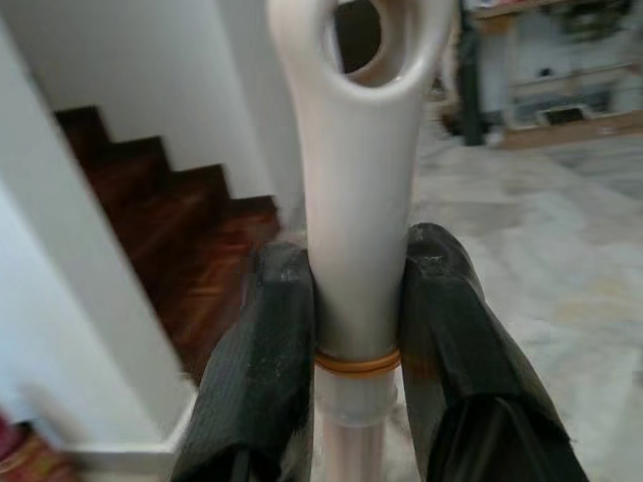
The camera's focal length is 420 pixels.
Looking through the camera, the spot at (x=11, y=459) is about 0.835 metres away.
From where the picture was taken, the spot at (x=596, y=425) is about 0.843 metres away.
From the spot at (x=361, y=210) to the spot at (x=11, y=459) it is 1.076 metres.
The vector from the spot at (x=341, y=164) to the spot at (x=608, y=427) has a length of 1.034 metres.
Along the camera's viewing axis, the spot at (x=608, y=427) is 0.835 metres out.
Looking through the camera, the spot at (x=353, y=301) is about 0.082 metres away.
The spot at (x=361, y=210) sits 0.073 metres from the camera.
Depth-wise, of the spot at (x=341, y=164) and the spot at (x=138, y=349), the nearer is the spot at (x=341, y=164).
